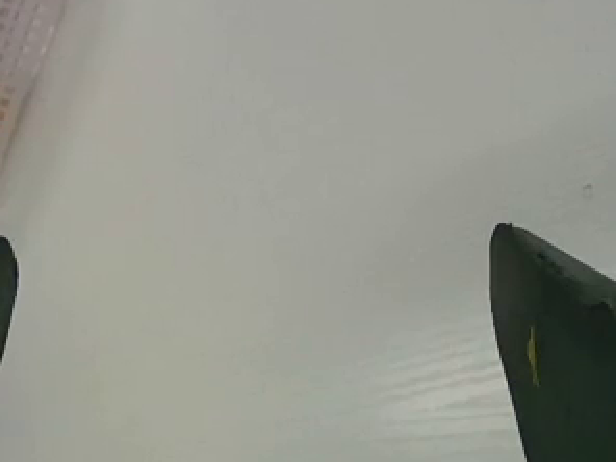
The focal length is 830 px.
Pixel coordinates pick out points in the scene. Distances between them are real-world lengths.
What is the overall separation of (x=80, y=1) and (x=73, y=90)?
0.070 metres

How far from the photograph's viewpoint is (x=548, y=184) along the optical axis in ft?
1.020

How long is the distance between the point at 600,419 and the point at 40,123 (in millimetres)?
541

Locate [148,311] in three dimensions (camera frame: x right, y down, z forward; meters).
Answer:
(-0.089, 0.044, 0.463)

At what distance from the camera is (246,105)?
1.423 ft

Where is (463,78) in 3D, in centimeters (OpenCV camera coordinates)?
(6.5, -6.4, 34.2)

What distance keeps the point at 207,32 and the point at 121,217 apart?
0.402ft

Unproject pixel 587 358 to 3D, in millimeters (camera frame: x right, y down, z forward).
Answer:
(35, 16, 106)

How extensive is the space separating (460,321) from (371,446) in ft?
0.217

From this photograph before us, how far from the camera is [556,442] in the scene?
0.119 m

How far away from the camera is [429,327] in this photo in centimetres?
33.8

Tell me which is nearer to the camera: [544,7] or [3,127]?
[544,7]

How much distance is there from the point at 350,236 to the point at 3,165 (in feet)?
1.134

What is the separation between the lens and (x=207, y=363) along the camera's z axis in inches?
16.70

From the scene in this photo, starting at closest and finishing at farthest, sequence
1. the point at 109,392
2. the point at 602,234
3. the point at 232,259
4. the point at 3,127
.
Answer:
the point at 602,234 < the point at 232,259 < the point at 109,392 < the point at 3,127

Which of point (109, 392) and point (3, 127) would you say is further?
point (3, 127)

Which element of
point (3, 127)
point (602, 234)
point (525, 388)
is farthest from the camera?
point (3, 127)

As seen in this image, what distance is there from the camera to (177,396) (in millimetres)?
436

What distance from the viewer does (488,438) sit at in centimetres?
31.5

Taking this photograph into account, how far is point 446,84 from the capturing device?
0.348 m

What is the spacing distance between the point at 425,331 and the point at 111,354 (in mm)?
217

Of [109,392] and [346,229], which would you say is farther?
[109,392]

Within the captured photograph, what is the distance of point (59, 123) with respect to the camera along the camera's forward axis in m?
0.565
